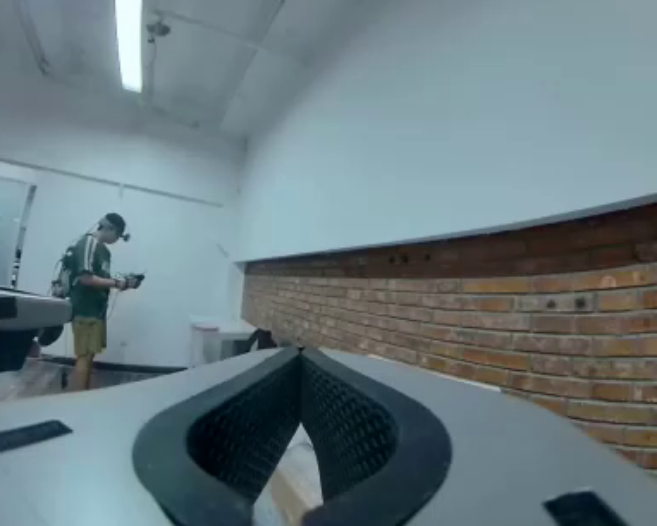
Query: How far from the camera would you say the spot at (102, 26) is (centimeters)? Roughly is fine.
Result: It's 133 cm away.
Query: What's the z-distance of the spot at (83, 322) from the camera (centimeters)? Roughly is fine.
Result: I'd say 161 cm.
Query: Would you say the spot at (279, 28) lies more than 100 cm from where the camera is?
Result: Yep.
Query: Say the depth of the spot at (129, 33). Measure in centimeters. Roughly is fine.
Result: The spot at (129, 33) sits about 115 cm away.
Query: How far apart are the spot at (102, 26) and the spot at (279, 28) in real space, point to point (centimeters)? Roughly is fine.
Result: ~187 cm
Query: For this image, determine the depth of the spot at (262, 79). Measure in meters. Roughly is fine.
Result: About 2.09 m from the camera.
